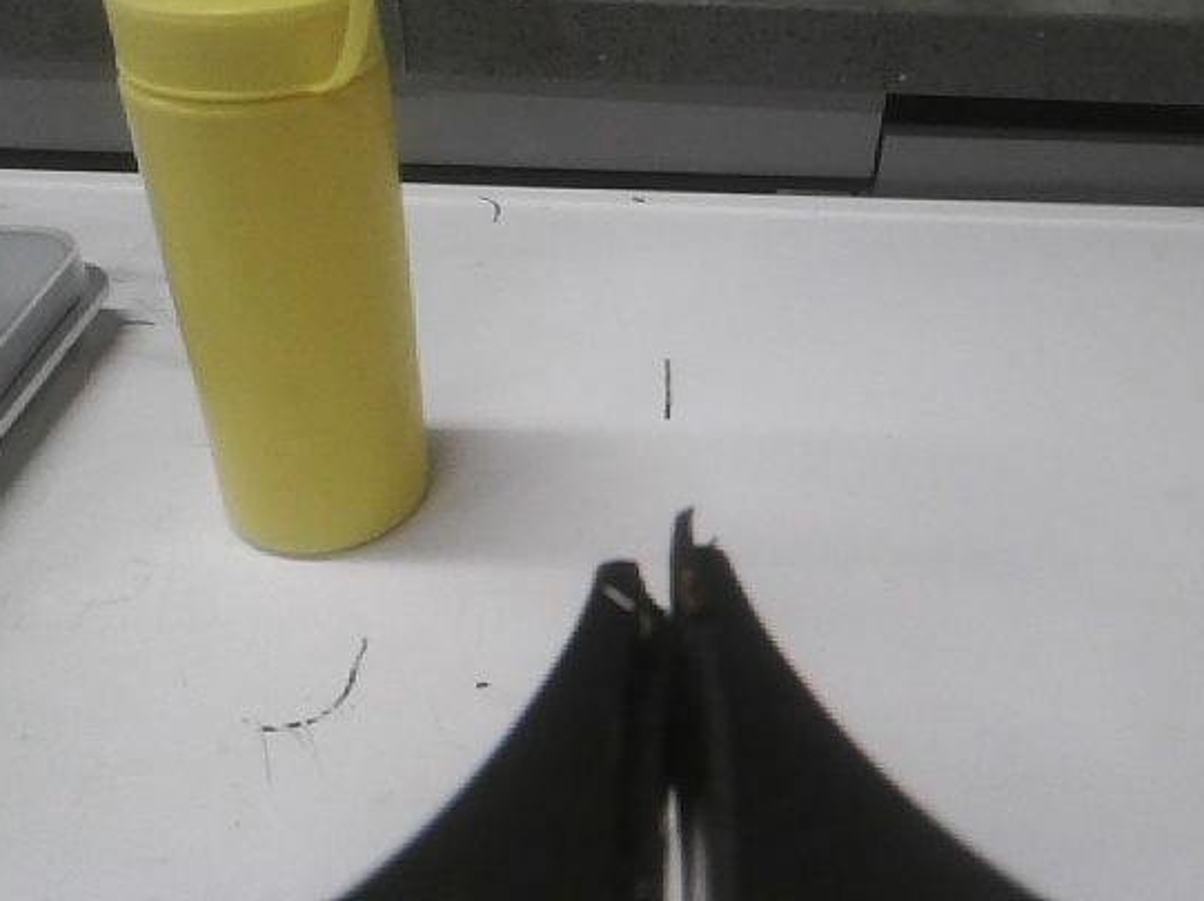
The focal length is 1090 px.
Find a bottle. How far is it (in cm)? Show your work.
Pixel: (254, 78)
Edges: (149, 203), (397, 181)
Size in pixels = sqrt((397 - 149)^2 + (203 - 181)^2) = 249 px
Physical size: about 6.0 cm
Depth = focal length * physical size / size in pixels = 1090 * 6.0 / 249 = 26.3 cm
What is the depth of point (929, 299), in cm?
46.2
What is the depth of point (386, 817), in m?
0.258
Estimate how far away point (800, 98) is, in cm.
52.1
